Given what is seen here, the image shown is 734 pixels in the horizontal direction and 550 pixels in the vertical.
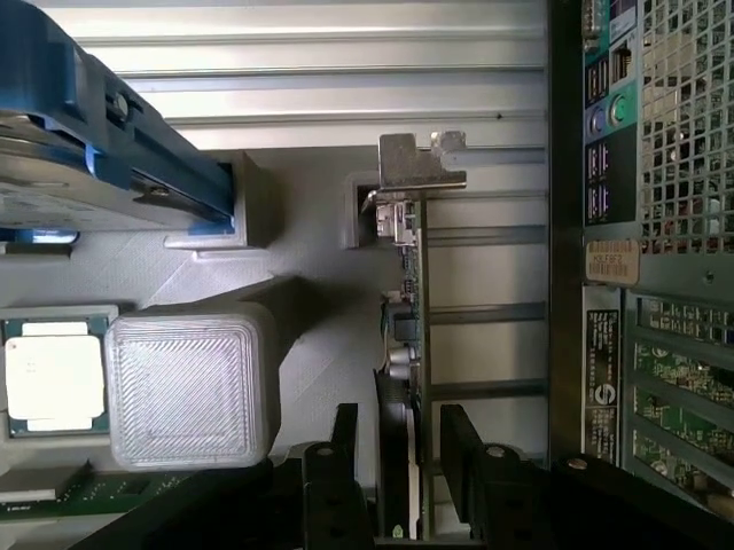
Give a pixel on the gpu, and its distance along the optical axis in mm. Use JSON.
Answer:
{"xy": [416, 287], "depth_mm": 143}

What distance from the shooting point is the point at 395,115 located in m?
0.222

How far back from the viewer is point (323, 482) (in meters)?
0.091

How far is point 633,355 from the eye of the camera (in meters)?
0.208

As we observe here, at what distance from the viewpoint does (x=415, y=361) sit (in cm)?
14.5

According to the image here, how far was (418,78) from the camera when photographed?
0.221 m

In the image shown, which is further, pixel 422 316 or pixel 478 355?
pixel 478 355

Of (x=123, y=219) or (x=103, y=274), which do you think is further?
(x=103, y=274)

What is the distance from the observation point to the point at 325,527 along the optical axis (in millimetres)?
76

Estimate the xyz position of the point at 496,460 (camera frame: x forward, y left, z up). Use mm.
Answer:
(104, -30, -42)

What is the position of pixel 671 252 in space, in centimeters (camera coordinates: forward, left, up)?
(15.2, -10.4, 0.9)

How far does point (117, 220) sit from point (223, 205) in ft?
0.138

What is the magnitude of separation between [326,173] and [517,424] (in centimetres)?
15.9

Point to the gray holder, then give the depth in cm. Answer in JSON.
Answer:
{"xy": [311, 252], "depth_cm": 21.9}

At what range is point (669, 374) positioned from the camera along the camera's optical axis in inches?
8.32

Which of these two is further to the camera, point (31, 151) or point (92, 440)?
point (92, 440)

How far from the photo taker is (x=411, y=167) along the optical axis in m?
0.097

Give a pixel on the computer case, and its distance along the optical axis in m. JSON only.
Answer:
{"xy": [677, 139], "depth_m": 0.148}

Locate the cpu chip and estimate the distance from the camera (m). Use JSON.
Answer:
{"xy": [52, 371], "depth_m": 0.197}

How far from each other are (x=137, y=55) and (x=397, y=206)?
0.166 m

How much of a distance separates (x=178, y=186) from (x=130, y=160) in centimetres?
2.7
